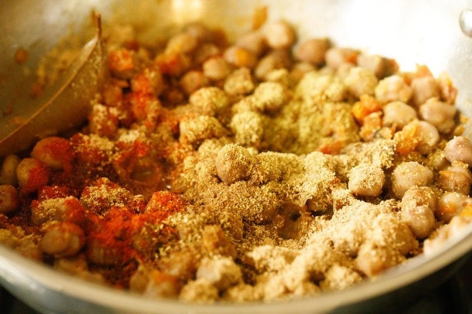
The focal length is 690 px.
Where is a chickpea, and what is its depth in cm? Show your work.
Position in the image: (200, 129)
Opposite edges: (179, 131), (222, 126)
Span in pixels = sqrt((222 - 179)**2 + (131 - 126)**2) = 43 px
Real span ~ 1.2 cm
Depth = focal length * real span / span in pixels = 690 * 1.2 / 43 = 19.3 cm
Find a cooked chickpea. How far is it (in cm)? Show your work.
Position in the image: (393, 234)
Opposite edges: (372, 221), (415, 248)
Span in pixels = sqrt((415 - 372)**2 + (248 - 221)**2) = 51 px
Real span ~ 1.2 cm
Depth = focal length * real span / span in pixels = 690 * 1.2 / 51 = 16.2 cm
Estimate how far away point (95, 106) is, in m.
0.202
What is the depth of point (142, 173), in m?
0.196
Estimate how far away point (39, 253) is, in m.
0.158
